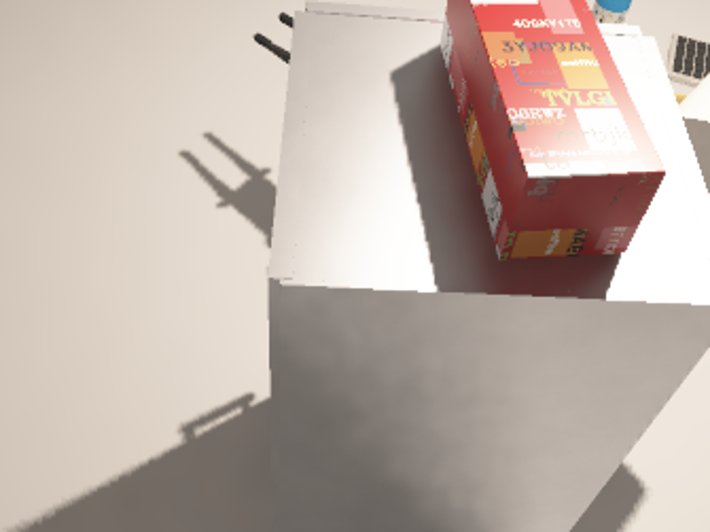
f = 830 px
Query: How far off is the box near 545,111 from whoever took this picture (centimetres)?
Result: Maybe 43.7 centimeters.
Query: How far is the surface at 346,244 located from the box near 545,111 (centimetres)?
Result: Around 13.2 centimeters.
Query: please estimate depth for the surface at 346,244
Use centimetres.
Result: I'd say 46.5 centimeters.
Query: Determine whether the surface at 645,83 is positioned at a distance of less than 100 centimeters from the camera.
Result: Yes
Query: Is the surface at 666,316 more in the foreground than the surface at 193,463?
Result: Yes
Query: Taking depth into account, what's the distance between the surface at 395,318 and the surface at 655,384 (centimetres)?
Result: The distance is about 18.7 centimeters.
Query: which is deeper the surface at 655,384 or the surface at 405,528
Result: The surface at 405,528 is deeper.
